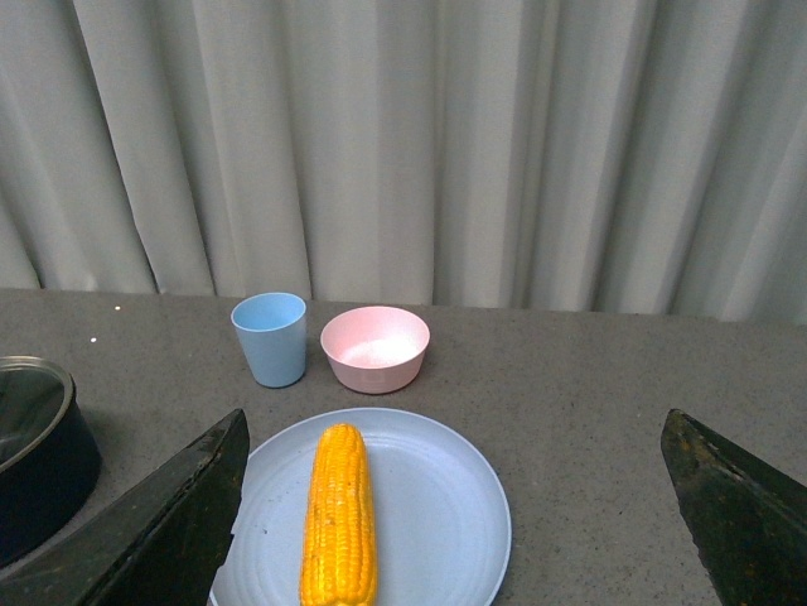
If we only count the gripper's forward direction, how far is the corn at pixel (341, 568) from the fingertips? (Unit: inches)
4.5

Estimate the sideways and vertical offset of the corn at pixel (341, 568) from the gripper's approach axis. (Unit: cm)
left by 4.8, down by 22.9

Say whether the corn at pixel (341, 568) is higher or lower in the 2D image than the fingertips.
lower

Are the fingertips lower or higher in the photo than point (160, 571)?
higher

